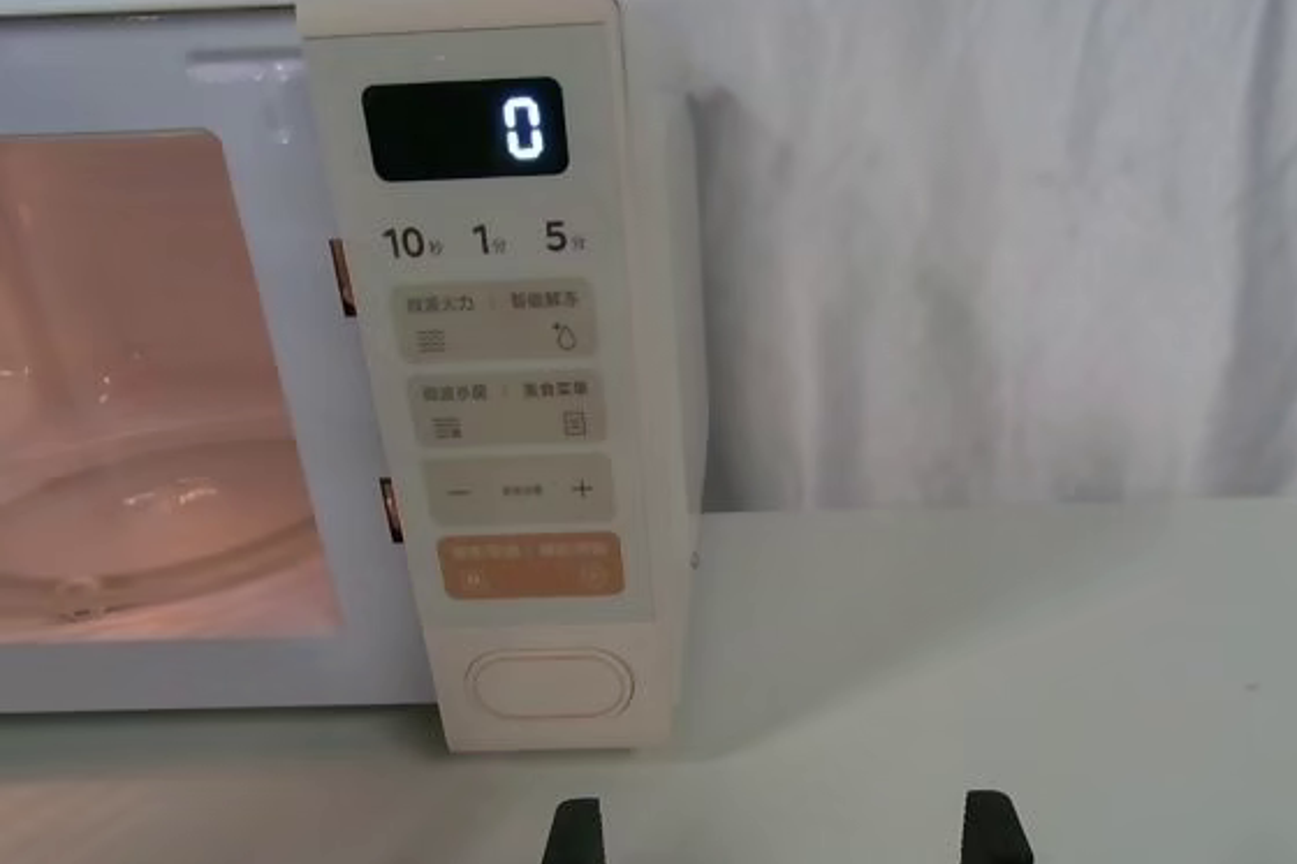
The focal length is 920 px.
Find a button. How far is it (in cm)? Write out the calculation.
Location: (547, 686)
Opposite edges: (469, 687), (633, 682)
Apparent size = √((633 − 469)² + (687 − 682)²) = 164 px
Physical size ≈ 5.6 cm
Distance = focal length × physical size / apparent size = 920 × 5.6 / 164 = 31.4 cm
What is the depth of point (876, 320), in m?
0.57
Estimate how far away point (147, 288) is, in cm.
49.2
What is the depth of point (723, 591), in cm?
45.2
